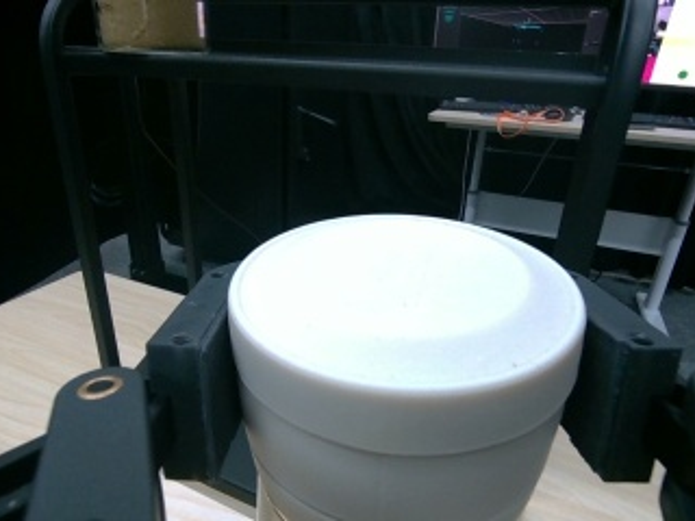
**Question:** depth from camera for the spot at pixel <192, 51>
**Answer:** roughly 0.8 feet

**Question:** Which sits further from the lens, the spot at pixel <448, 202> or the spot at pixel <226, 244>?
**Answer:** the spot at pixel <448, 202>

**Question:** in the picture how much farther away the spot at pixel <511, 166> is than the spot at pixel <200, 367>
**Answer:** roughly 6.3 feet

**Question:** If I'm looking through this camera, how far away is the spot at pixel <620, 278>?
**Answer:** roughly 7.1 feet

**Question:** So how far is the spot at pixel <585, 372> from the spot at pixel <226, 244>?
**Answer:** roughly 6.4 feet

